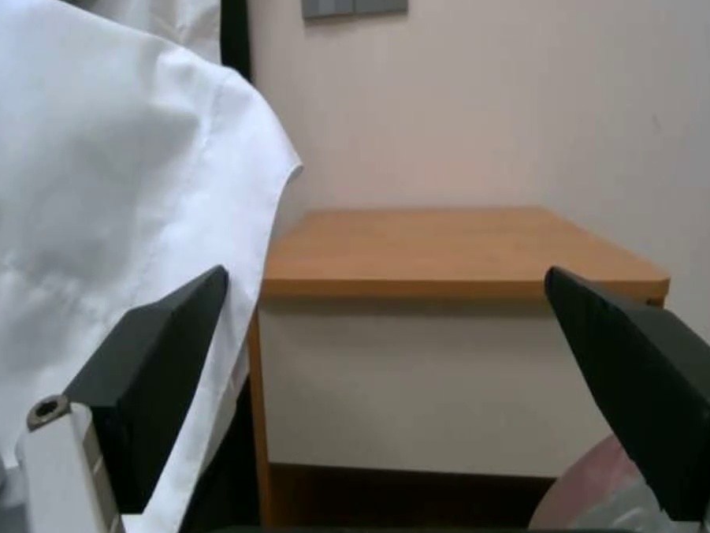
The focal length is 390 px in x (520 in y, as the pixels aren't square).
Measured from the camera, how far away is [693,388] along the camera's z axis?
0.232ft

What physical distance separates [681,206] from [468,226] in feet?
1.307

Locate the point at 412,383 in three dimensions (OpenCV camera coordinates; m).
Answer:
(0.057, 0.088, 0.386)

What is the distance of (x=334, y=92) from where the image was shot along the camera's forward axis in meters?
0.673

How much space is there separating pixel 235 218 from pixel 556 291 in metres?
0.102

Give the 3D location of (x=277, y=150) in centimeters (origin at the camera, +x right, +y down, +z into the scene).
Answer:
(-2.4, -2.7, 12.0)

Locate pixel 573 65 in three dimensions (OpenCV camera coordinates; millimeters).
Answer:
(351, -242, 621)

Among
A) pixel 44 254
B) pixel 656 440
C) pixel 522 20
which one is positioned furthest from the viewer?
pixel 522 20

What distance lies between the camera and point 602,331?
0.097m

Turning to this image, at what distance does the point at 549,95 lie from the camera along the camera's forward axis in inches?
24.90

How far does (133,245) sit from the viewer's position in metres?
0.122

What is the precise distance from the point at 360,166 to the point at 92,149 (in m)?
0.590

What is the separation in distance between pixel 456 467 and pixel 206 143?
364mm

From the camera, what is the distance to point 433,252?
0.419 meters

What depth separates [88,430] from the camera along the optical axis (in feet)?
0.212

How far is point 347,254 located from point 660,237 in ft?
1.883

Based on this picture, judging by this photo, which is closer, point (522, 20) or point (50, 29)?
point (50, 29)

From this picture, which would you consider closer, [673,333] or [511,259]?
[673,333]

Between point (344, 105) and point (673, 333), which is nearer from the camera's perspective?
point (673, 333)

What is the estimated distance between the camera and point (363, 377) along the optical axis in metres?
0.390

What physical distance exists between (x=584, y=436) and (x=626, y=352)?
0.353 m

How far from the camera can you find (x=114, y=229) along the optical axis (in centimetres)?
12.0

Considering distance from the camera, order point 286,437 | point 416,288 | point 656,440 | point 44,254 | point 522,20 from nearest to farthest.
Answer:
point 656,440 < point 44,254 < point 416,288 < point 286,437 < point 522,20
